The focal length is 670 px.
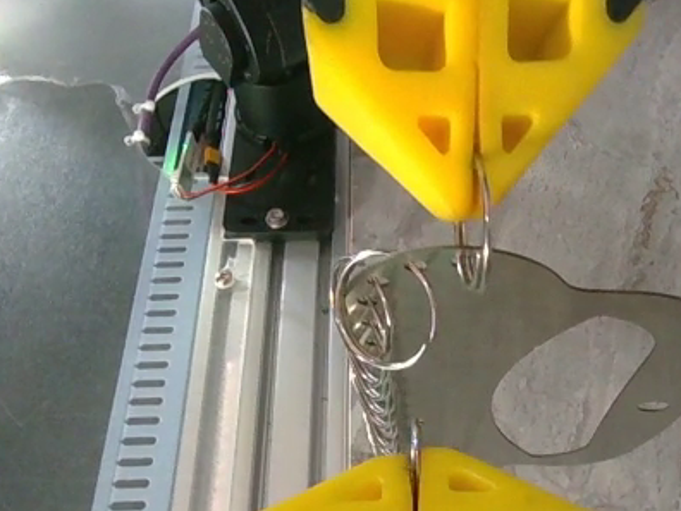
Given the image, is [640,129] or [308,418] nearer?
[308,418]

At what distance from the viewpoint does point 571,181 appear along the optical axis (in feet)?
1.457

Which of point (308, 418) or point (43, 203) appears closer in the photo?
point (308, 418)

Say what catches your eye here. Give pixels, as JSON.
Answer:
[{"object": "keyring", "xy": [380, 387]}]

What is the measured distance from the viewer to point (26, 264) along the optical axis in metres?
0.440

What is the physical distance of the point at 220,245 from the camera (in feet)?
1.437

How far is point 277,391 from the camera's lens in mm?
383

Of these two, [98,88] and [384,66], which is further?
[98,88]

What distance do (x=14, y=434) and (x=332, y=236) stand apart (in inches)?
8.24

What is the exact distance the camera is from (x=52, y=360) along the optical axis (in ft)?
1.326

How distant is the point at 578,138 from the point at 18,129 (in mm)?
401

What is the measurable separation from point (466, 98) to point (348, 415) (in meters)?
0.297

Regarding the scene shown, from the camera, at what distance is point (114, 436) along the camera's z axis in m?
0.378

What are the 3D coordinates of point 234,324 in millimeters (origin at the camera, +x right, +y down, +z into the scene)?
(-62, 41, 408)

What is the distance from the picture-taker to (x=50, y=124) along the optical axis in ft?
1.640

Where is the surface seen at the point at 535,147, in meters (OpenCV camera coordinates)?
(0.030, -0.016, 0.099)

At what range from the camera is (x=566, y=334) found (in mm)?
388

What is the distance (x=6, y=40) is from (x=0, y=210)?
171mm
